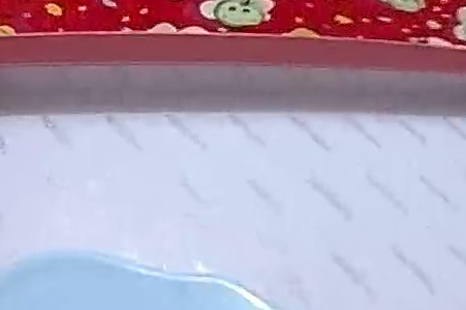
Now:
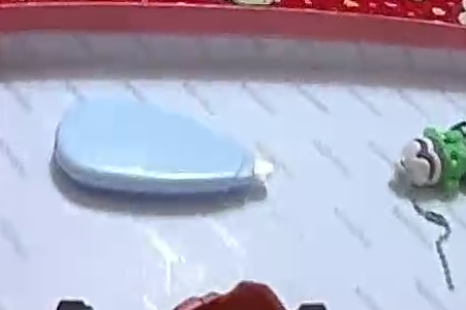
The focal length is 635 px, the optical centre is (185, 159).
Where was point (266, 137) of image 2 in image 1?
[258, 174]
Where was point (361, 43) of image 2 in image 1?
[356, 70]
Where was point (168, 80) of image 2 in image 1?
[153, 112]
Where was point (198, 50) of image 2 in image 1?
[185, 80]
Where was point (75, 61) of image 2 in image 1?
[53, 94]
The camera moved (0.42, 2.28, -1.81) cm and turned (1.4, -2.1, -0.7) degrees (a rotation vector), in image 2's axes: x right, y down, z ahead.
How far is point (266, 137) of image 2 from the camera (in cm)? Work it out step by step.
In image 1: (258, 174)
Lens distortion: small
Without the rotation = (258, 174) rotated by (-1.4, 2.1, 0.7) degrees = (281, 191)
Disparity in y = 191 − 137 = 54 px
Pixels from centre = 191 − 159 = 32 px
Depth = (focal length × move down − pixels from centre × move ahead) / disparity = (635 × 2.28 − 32 × (-1.81)) / 54 = (1447.8 − (-57.92)) / 54 = 1505.72 / 54 = 27.9 cm
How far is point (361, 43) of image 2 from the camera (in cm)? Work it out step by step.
In image 1: (356, 70)
Lens distortion: too large to triangulate
Depth by eye ≈ 29.4 cm
